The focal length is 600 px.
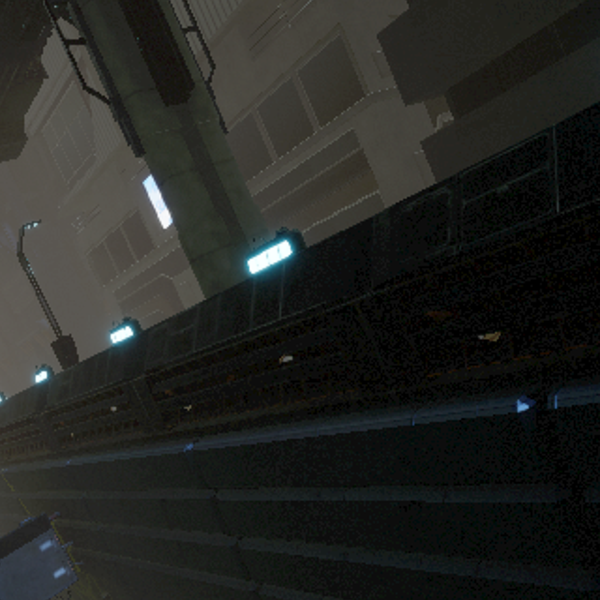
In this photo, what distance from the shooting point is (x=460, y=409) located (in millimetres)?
6350

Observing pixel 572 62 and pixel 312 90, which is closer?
pixel 572 62

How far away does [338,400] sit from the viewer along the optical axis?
8.05 m

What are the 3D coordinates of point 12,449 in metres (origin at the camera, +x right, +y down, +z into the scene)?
(-9.96, 5.15, 18.98)

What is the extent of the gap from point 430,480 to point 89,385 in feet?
30.0

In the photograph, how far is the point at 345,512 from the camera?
25.7 feet

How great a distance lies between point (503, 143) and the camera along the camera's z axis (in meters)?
16.4

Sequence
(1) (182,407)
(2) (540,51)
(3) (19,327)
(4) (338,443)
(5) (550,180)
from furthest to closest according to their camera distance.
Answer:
(3) (19,327), (2) (540,51), (1) (182,407), (4) (338,443), (5) (550,180)

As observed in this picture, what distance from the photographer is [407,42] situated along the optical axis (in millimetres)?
17118

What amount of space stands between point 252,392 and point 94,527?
26.5ft

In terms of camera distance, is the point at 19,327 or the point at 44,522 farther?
the point at 19,327

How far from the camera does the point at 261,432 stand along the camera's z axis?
28.8ft

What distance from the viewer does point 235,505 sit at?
376 inches

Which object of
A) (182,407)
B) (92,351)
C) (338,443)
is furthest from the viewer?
(92,351)

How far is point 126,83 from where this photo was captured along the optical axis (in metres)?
12.6

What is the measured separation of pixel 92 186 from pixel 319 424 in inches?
1286

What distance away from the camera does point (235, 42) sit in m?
26.3

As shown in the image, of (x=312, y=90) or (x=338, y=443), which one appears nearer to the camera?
(x=338, y=443)

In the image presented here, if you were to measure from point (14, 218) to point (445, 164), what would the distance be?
38.6 m

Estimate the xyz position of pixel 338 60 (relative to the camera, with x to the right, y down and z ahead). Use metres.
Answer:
(1.15, -8.51, 23.91)

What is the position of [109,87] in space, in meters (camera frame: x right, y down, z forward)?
(-3.99, -4.32, 12.60)

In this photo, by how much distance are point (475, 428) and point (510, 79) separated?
43.7 feet

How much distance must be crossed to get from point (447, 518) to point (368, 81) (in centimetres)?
1937
